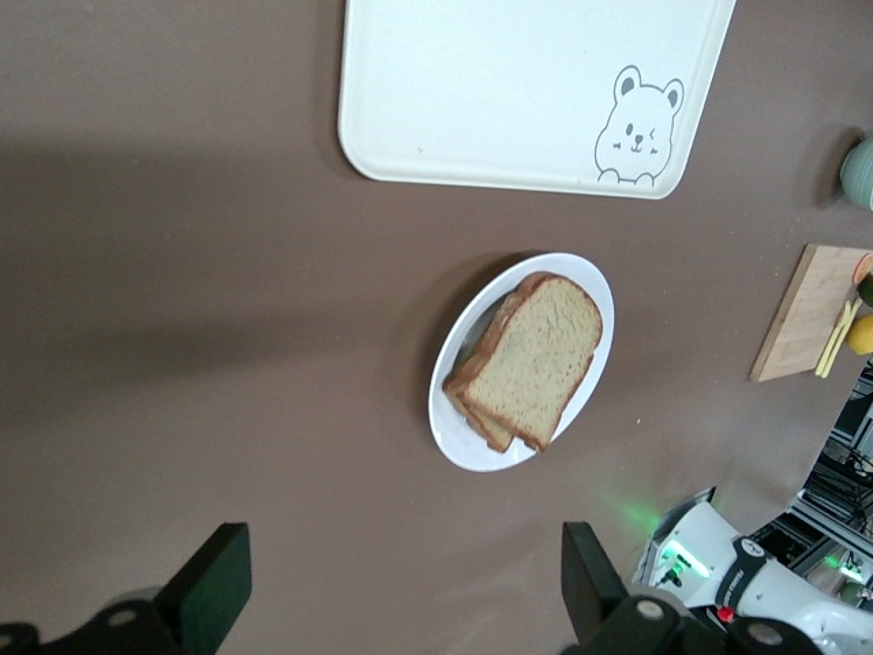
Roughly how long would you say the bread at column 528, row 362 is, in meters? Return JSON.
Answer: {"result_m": 0.16}
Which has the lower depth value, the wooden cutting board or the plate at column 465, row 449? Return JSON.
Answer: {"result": "plate"}
